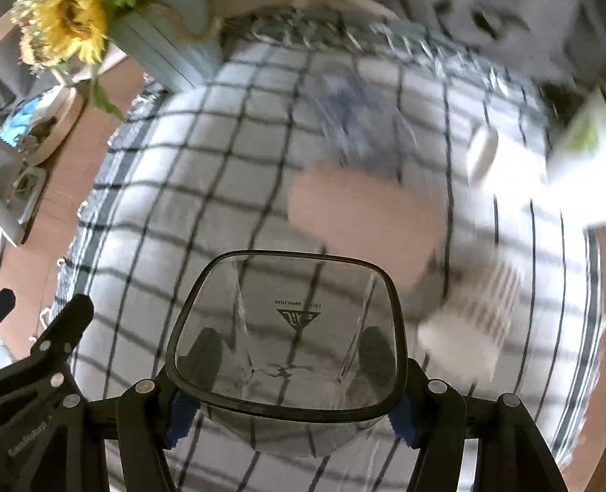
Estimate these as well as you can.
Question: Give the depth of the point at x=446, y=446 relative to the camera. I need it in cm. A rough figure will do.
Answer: 5 cm

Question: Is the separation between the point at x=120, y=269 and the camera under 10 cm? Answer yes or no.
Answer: no

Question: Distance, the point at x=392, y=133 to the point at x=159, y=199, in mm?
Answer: 237 mm

